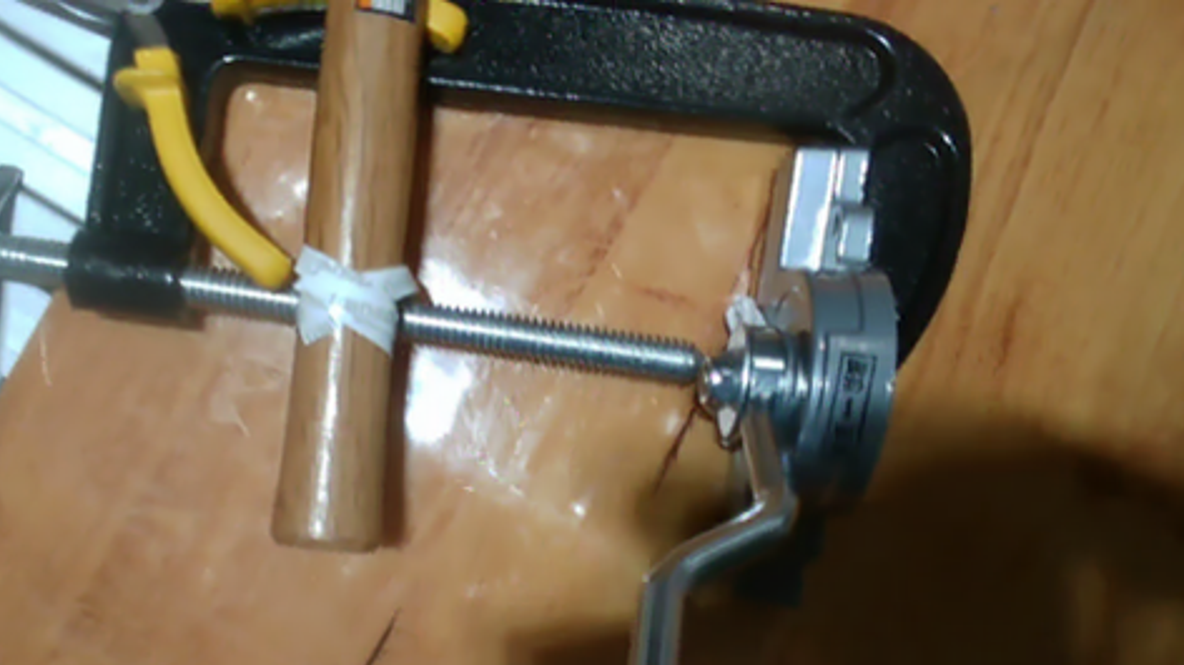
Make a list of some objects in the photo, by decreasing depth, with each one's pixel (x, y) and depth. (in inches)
1. black C-clamp: [806, 76]; 15.2 in
2. yellow plastic clamp: [154, 84]; 14.5 in
3. wooden handle: [367, 94]; 14.1 in

